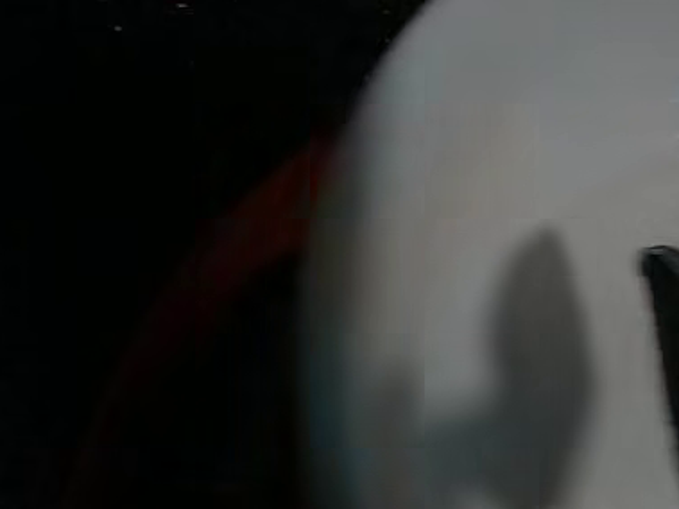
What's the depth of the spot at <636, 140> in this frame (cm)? 12.8 centimeters.
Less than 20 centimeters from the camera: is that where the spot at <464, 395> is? Yes.
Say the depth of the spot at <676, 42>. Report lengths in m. 0.118 meters.
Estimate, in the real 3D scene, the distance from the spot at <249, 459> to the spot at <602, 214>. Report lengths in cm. 8.1 centimeters.
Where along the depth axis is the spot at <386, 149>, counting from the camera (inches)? 3.5 inches.
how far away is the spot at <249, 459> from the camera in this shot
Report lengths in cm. 7.6 centimeters.
